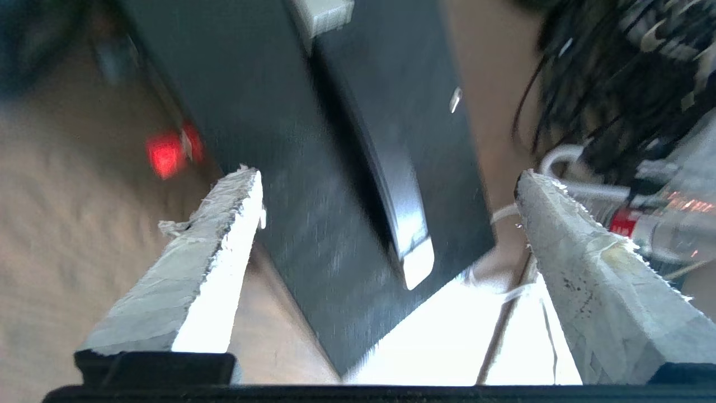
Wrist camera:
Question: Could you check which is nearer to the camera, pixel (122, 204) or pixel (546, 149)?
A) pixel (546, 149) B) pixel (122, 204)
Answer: B)

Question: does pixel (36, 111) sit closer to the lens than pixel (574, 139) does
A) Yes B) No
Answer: A)

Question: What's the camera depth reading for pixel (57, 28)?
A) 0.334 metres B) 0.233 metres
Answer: B)

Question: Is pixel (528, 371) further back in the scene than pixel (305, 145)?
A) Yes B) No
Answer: A)

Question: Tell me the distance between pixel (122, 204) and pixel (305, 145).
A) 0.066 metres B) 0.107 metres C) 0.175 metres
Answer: C)

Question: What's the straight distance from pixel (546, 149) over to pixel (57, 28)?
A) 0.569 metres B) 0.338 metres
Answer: A)

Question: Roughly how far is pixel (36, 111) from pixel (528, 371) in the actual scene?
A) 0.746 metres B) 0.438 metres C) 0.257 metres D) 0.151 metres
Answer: A)

